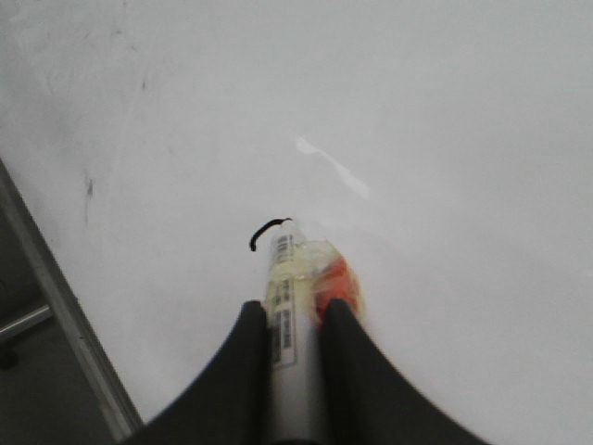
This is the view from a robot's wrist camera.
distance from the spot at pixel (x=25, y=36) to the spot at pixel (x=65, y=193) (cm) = 15.6
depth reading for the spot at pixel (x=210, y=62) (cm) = 24.2
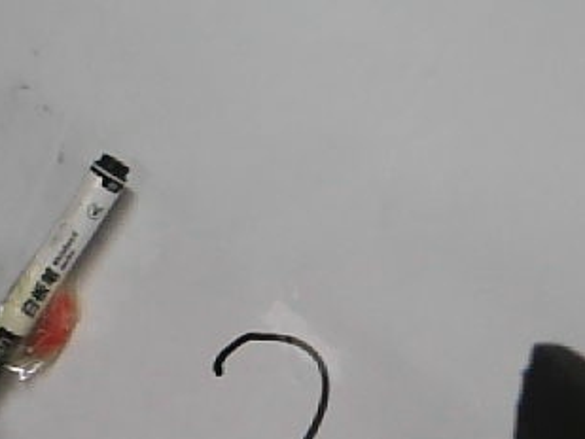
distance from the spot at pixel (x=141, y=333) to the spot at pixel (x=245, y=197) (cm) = 6.6
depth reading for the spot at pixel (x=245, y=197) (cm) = 35.3
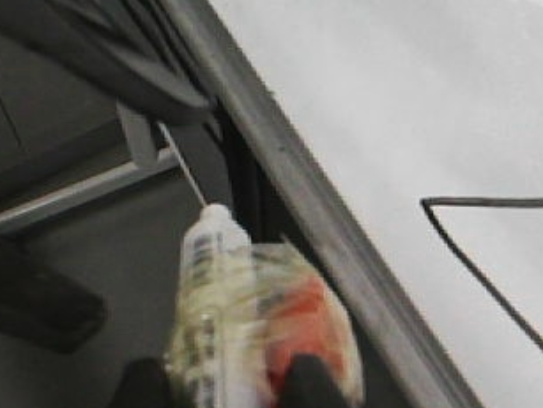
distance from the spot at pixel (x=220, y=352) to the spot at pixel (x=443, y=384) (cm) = 17.0
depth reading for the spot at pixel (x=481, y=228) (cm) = 26.9
